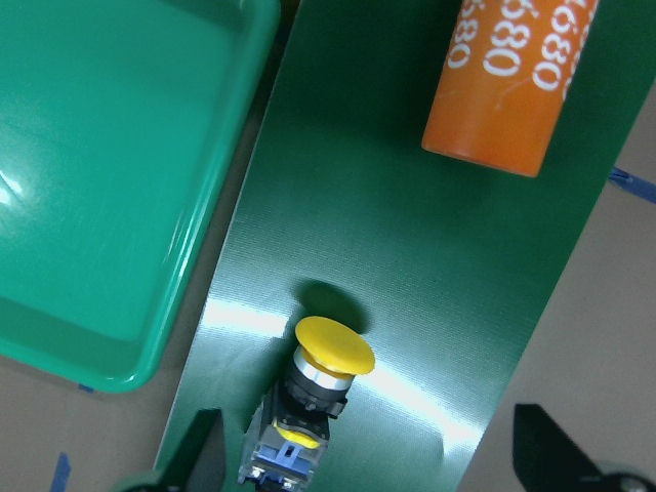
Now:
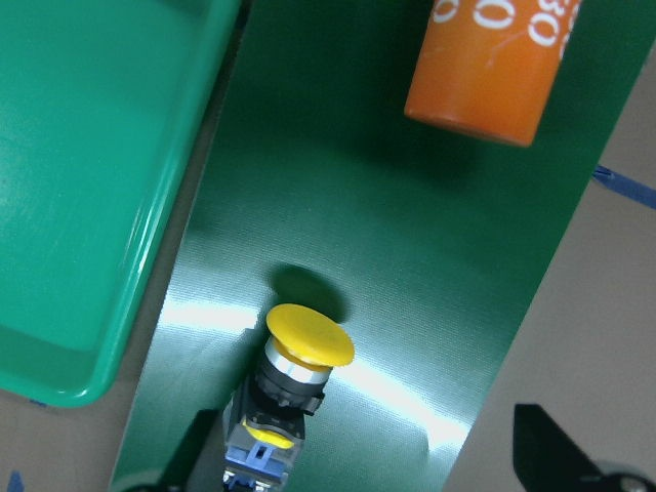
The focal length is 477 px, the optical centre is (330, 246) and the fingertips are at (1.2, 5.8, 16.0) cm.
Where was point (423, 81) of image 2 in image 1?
[438, 119]
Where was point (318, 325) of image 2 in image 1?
[342, 336]
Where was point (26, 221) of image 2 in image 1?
[78, 221]
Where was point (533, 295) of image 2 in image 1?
[542, 310]
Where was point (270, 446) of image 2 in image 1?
[297, 446]
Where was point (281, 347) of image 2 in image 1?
[308, 356]
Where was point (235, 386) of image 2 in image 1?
[265, 391]
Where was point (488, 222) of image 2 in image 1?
[500, 241]
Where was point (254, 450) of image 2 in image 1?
[283, 449]
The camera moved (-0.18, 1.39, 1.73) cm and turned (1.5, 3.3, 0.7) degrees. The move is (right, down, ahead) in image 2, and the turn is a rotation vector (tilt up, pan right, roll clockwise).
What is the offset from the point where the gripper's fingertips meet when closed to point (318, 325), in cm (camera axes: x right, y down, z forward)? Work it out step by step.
Same point in image 1: (342, 336)
Lens distortion: small
Without the rotation = (342, 336) rotated by (-1.5, -3.3, -0.7) degrees = (316, 349)
Disparity in y = 349 - 325 = 24 px
Pixels from centre = 349 - 246 = 103 px
Depth = (focal length * move down - pixels from centre * move ahead) / disparity = (477 * 1.39 - 103 * 1.73) / 24 = (663.03 - 178.19) / 24 = 484.84 / 24 = 20.2 cm
Right of the camera = (x - centre x) * depth / focal length = (318 - 330) * 20.2 / 477 = -0.5 cm
Down from the camera = (y - centre y) * depth / focal length = (325 - 246) * 20.2 / 477 = 3.3 cm
Offset = (right, down, depth) - fingertips = (-0.5, 3.3, 20.2) - (1.2, 5.8, 16.0) = (-1.7, -2.5, 4.2) cm
If I closed now, would that point be between the fingertips? no
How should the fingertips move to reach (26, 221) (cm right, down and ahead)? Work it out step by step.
Same point in image 1: (78, 221)
Lens distortion: small
Without the rotation = (78, 221) rotated by (-1.5, -3.3, -0.7) degrees = (42, 236)
Disparity in x = 42 - 26 = 16 px
Pixels from centre = 42 - 330 = -288 px
Depth = (focal length * move right - pixels from centre * move ahead) / disparity = (477 * (-0.18) - (-288) * 1.73) / 16 = (-85.86 - (-498.24)) / 16 = 412.38 / 16 = 25.8 cm
Right of the camera = (x - centre x) * depth / focal length = (26 - 330) * 25.8 / 477 = -16.4 cm
Down from the camera = (y - centre y) * depth / focal length = (221 - 246) * 25.8 / 477 = -1.4 cm
Offset = (right, down, depth) - fingertips = (-16.4, -1.4, 25.8) - (1.2, 5.8, 16.0) = (-17.6, -7.2, 9.8) cm
If I closed now, would that point be between the fingertips? no
